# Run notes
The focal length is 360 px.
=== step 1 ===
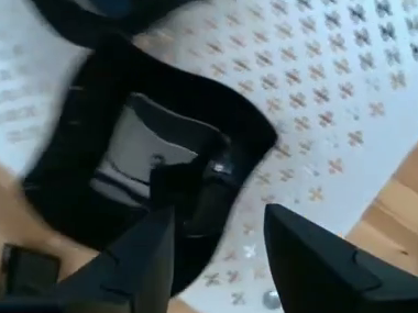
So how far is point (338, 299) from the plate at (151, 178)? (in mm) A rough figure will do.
121 mm
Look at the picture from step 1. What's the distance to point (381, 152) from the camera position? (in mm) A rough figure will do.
166 mm
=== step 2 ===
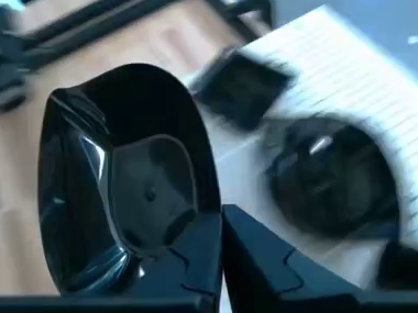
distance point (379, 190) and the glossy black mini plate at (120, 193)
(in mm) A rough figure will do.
163 mm
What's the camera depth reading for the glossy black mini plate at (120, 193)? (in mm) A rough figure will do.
141 mm
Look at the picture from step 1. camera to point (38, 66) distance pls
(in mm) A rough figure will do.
183 mm
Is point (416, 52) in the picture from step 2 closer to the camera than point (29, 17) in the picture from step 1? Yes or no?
No
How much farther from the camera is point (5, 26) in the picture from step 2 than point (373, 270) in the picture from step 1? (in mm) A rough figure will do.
524 mm
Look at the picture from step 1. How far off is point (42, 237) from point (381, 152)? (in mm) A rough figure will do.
318 mm
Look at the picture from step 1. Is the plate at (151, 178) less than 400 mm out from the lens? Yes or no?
Yes
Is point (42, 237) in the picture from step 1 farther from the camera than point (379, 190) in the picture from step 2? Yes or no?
Yes
